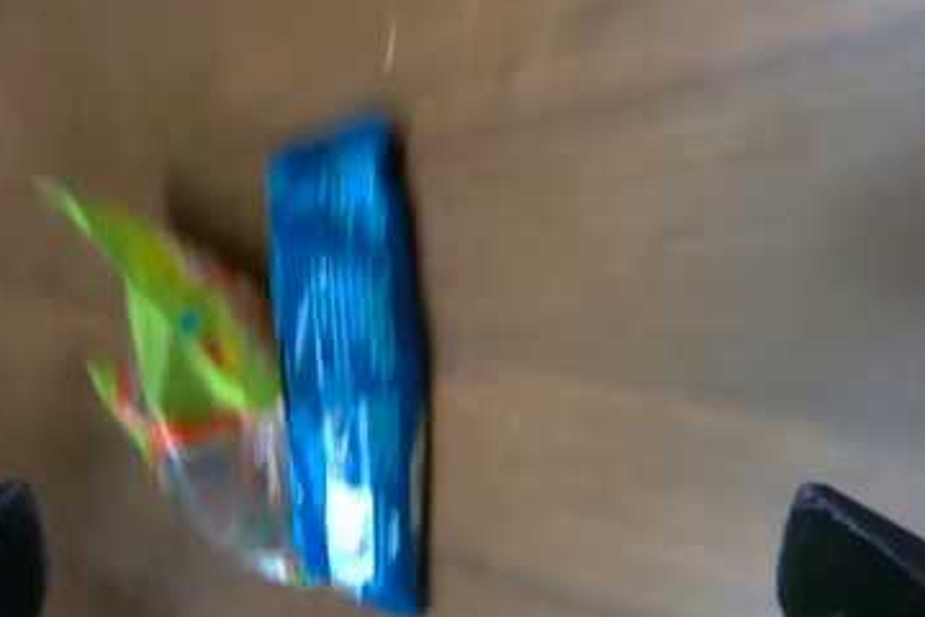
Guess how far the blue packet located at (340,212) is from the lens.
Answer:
Roughly 28.8 centimeters.
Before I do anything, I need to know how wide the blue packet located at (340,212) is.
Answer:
My estimate is 4.8 centimeters.
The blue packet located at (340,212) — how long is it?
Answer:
17.6 centimeters end to end.
